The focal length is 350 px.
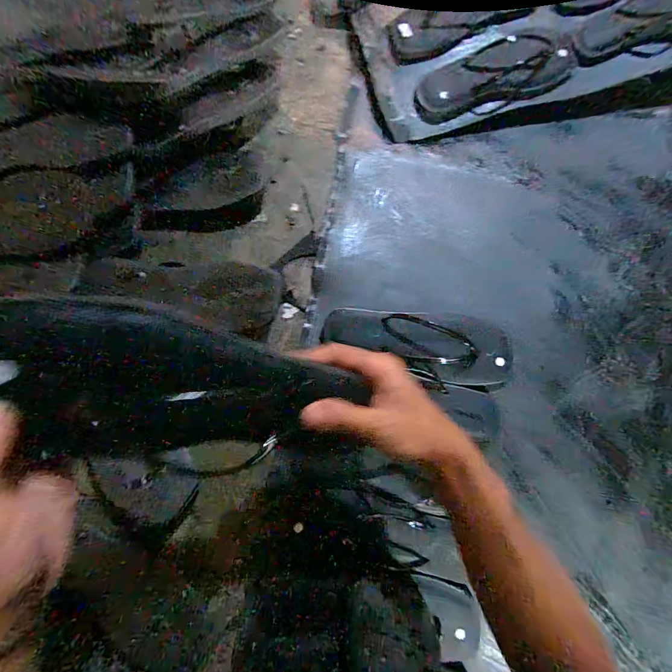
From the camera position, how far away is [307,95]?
0.577 meters

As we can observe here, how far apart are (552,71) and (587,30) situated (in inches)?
3.00

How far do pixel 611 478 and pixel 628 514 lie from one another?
0.036 m

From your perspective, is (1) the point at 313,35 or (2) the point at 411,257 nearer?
(2) the point at 411,257

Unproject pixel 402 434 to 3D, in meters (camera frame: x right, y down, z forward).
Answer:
(0.050, 0.074, 0.264)

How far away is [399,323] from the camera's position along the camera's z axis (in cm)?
51.0

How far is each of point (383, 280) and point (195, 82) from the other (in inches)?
16.07

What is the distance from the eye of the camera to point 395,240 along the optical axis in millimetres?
534

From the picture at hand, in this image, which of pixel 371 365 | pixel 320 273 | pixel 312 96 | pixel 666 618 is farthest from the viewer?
pixel 312 96

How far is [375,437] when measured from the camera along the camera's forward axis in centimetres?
26.3

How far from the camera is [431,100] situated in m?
0.559

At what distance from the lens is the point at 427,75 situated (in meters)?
0.557

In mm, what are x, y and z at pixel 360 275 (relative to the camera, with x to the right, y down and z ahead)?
(36, -90, 526)

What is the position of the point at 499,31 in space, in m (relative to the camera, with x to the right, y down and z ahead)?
(0.254, -0.472, 0.546)

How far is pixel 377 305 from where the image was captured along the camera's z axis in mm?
522

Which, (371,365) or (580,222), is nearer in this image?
(371,365)

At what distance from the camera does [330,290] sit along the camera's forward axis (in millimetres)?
521

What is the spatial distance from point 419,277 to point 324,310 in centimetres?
15.0

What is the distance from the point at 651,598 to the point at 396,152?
61.6 cm

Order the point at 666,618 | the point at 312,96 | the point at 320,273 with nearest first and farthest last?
the point at 666,618, the point at 320,273, the point at 312,96

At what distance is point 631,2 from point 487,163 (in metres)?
0.311

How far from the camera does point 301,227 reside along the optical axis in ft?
1.749

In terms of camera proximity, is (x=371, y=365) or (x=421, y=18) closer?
(x=371, y=365)
